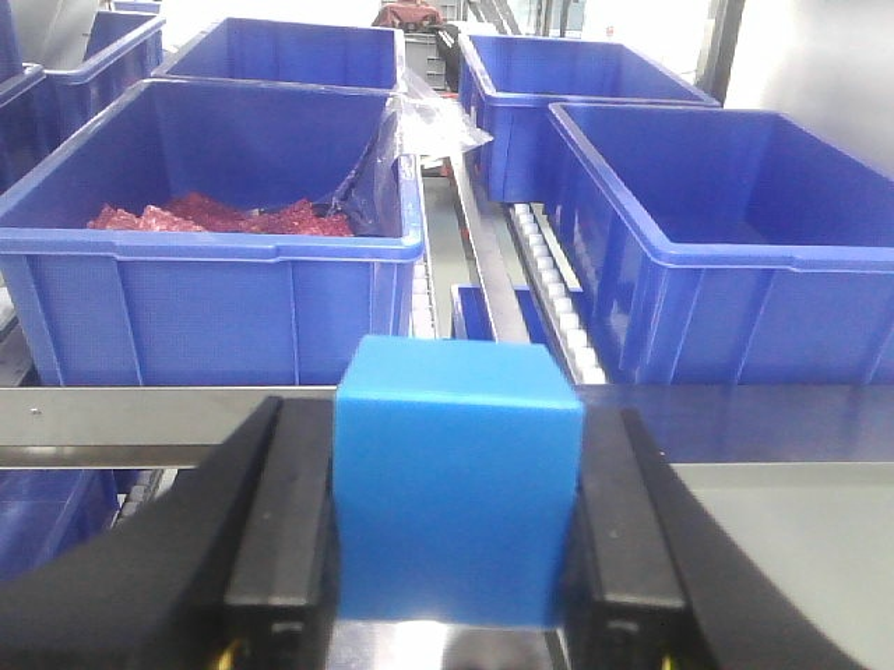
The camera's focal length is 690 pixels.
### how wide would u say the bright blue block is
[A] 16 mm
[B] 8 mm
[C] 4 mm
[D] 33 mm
[D]

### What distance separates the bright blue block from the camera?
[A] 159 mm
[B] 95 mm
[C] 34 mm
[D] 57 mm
[B]

